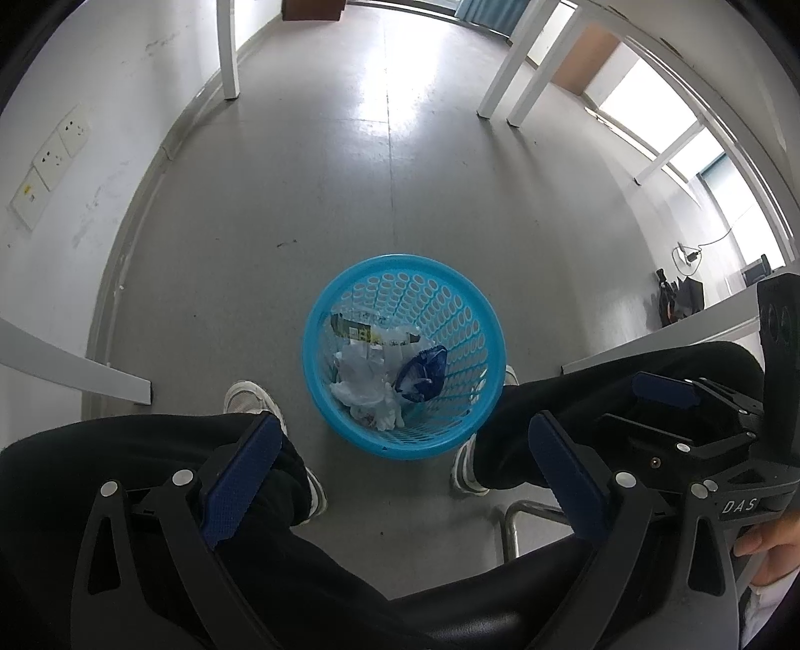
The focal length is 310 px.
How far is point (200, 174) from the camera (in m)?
0.641
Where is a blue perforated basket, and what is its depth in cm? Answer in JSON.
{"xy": [401, 290], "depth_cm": 47.1}
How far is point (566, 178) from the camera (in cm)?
102.8
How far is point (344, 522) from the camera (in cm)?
49.3
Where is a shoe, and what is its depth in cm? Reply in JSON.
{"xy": [462, 477], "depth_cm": 54.4}
